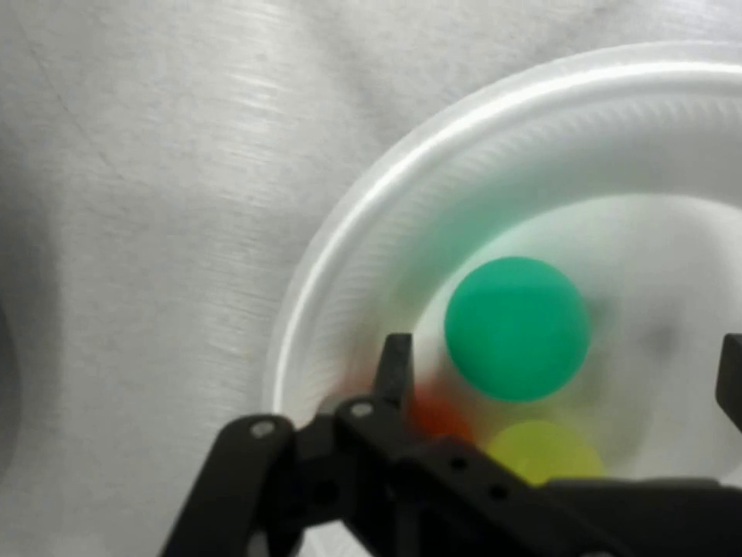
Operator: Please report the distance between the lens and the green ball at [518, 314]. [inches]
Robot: Approximately 6.6 inches.
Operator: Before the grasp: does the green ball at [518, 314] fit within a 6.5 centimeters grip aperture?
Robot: Yes.
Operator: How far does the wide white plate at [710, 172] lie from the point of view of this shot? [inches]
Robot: Approximately 5.9 inches.
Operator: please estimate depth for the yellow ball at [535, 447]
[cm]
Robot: Approximately 17.5 centimeters.
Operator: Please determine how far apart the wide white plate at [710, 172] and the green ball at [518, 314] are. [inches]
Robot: Approximately 2.6 inches.
